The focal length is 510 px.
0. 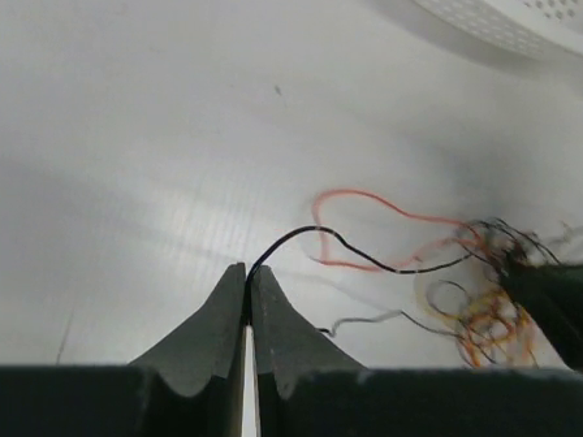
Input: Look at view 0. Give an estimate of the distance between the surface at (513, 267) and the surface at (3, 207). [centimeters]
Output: 36.5 cm
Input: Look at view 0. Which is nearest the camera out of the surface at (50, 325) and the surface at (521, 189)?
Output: the surface at (50, 325)
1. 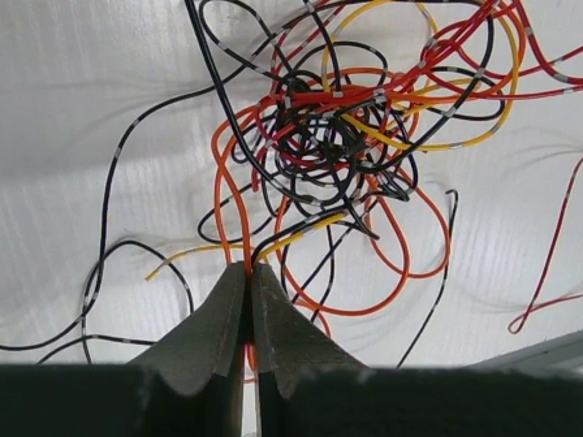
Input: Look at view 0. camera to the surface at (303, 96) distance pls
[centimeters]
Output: 35.9 cm
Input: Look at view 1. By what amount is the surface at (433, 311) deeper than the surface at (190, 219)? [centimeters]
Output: 8.7 cm
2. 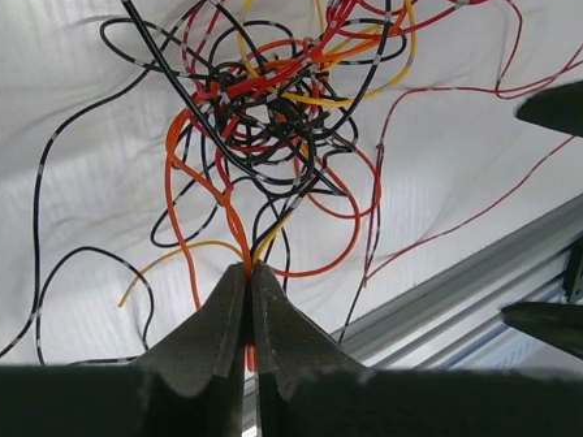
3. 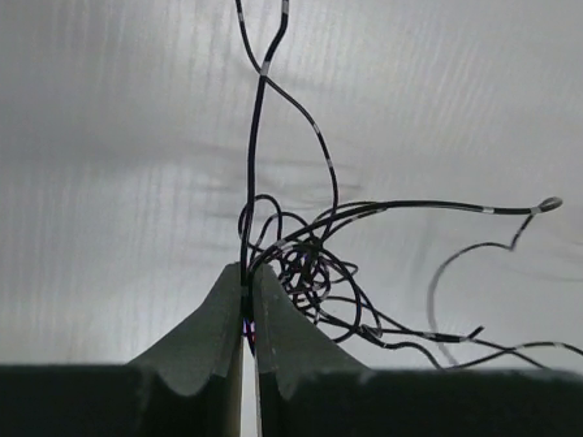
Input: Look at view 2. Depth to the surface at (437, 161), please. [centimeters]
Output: 29.8 cm
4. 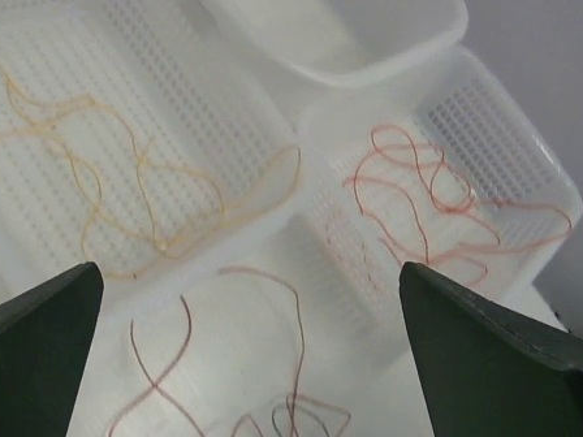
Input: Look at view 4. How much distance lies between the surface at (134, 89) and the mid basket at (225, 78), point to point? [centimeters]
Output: 11.0 cm
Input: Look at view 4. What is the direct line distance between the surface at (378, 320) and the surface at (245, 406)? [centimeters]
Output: 17.8 cm
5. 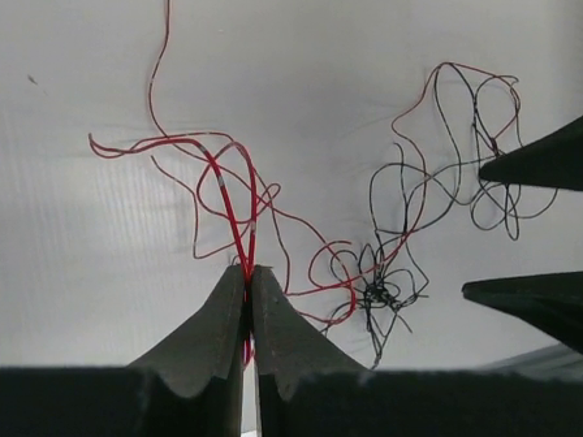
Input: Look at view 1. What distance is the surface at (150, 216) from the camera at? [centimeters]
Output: 19.2 cm
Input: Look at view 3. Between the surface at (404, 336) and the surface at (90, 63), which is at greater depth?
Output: the surface at (404, 336)
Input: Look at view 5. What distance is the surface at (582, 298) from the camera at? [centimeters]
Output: 22.5 cm
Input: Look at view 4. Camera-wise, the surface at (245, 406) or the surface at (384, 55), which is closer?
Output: the surface at (245, 406)
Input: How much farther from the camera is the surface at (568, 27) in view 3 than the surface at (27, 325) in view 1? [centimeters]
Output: 3.0 cm
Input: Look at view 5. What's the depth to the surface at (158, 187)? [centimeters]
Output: 35.3 cm
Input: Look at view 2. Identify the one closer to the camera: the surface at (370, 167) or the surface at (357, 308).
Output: the surface at (370, 167)
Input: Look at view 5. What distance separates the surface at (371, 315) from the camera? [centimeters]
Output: 44.0 cm
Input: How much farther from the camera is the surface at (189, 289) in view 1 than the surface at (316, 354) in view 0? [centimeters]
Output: 13.3 cm
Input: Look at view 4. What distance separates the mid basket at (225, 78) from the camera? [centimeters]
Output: 46.8 cm
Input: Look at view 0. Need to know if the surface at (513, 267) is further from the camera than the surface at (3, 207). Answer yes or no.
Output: yes
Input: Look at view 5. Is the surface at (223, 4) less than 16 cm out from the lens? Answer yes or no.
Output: no
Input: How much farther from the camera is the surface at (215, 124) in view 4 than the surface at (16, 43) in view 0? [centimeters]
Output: 19.6 cm
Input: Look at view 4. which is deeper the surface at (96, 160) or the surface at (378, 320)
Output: the surface at (378, 320)
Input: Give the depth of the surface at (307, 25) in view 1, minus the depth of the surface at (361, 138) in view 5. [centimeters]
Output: -24.4 cm
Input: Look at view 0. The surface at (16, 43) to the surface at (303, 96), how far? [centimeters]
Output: 18.8 cm
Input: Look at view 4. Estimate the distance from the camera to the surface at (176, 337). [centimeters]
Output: 43.8 cm
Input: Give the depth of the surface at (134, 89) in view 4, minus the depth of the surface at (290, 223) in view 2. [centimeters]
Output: 26.1 cm
